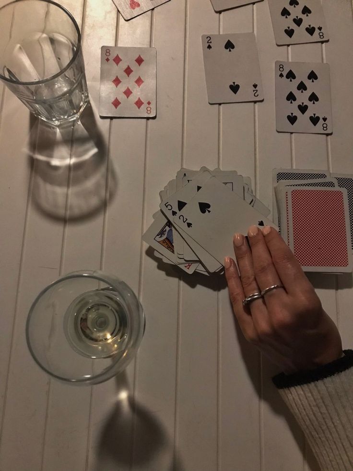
The span of the playing card at column 217, row 218 from edge to edge is 6.9 cm.
